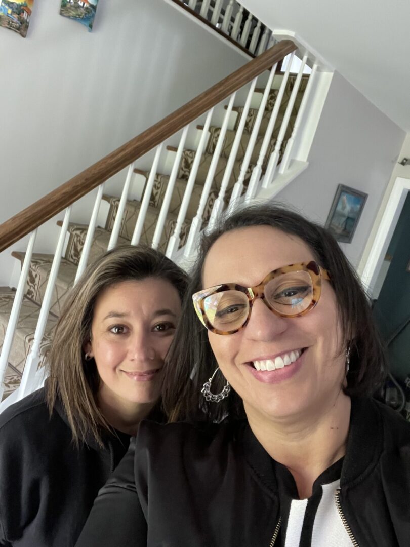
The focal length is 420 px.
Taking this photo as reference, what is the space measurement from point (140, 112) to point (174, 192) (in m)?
0.80

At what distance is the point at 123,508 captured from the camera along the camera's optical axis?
82cm

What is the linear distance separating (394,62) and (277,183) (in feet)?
2.79

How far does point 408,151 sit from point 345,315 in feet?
10.1

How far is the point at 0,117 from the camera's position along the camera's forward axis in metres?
2.66

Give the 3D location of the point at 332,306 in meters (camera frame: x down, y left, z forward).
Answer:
(0.06, -0.25, 0.82)

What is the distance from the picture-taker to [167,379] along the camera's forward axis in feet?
3.40

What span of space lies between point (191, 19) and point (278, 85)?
0.93 m

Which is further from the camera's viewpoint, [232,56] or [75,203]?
[232,56]

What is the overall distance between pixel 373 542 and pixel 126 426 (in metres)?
0.69

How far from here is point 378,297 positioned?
4.48 meters

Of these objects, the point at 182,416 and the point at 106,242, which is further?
the point at 106,242

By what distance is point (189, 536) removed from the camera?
2.39 ft

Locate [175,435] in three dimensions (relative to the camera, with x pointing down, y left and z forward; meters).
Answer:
(0.34, 0.06, 0.88)

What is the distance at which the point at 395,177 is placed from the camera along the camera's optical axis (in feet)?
11.2

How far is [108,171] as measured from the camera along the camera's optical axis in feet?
5.77

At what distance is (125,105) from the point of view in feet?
10.6

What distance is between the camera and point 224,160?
9.95 feet

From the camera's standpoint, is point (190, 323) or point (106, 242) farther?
point (106, 242)

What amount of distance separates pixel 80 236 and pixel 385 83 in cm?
217

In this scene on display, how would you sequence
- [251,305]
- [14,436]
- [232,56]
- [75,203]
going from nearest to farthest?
[251,305]
[14,436]
[75,203]
[232,56]

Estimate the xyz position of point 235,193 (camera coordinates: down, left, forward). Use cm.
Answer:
(-46, -17, 236)

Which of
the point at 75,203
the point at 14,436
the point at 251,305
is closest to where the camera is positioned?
the point at 251,305
